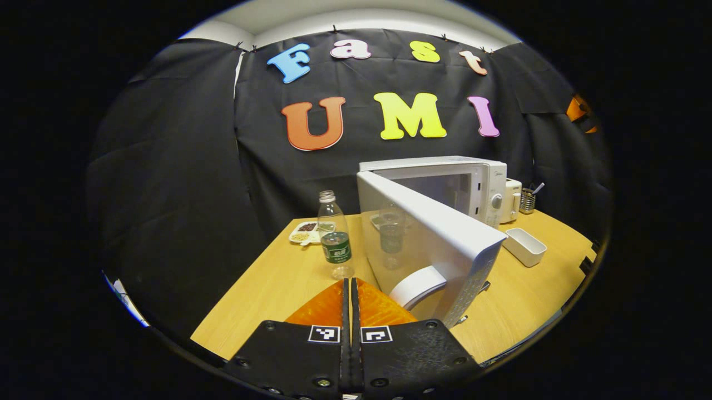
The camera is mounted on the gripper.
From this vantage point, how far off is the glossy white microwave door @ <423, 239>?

125 mm

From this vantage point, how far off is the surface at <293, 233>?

570 mm

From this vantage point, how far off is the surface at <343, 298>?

105 mm

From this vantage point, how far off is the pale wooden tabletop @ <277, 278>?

362 mm

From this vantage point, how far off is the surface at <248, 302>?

269 mm

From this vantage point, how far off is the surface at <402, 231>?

163 mm

